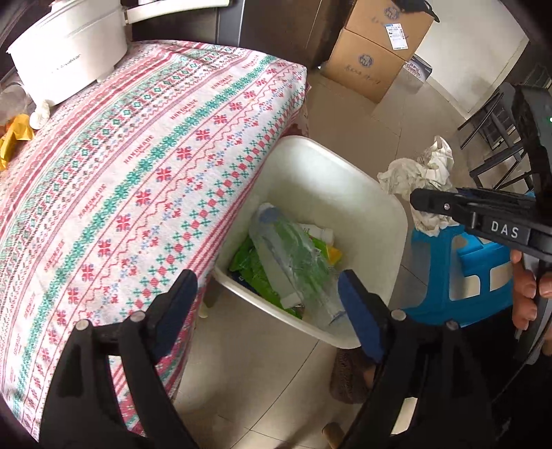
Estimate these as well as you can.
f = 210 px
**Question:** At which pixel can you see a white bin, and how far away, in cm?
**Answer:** [396, 221], 26.8 cm

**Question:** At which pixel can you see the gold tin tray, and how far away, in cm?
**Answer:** Not in this picture

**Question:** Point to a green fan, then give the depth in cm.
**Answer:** No green fan visible

